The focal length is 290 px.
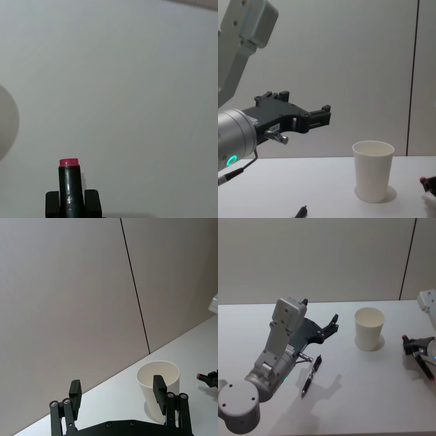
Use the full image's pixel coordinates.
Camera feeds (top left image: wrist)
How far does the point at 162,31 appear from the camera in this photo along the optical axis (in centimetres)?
32.0

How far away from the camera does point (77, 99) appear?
26.0cm

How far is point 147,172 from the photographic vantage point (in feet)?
0.803

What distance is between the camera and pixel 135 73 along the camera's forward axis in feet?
0.940

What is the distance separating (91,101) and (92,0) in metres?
0.131

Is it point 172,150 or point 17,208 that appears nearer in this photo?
point 17,208

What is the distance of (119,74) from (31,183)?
13.1cm

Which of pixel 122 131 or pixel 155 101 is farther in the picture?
pixel 155 101

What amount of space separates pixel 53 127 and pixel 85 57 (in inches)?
3.16

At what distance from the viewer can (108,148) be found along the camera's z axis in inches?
9.70

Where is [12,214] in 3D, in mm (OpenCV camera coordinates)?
(-72, 79, 206)

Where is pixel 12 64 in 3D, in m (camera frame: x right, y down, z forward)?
(-0.091, -0.042, 0.263)

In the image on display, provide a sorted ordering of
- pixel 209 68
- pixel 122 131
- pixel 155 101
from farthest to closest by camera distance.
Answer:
pixel 209 68
pixel 155 101
pixel 122 131

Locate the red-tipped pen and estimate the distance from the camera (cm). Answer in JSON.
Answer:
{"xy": [67, 175], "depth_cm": 16.2}

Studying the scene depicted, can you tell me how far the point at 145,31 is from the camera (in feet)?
1.033

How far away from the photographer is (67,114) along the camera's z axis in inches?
9.91

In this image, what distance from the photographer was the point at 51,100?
254 millimetres

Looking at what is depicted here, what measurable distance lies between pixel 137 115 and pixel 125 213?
0.086m
